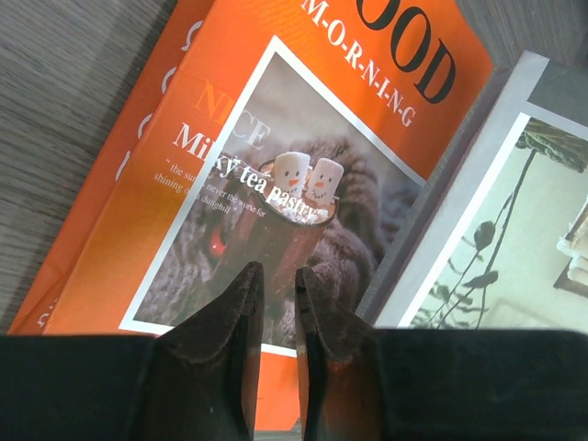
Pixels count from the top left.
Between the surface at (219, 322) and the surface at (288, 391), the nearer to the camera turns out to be the surface at (219, 322).
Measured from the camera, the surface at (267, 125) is 17.3 centimeters away.
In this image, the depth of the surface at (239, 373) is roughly 7.5 centimeters.
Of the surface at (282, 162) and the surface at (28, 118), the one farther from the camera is the surface at (282, 162).
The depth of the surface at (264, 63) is 16.1 centimeters.
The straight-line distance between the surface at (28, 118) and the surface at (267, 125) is 9.1 centimeters.
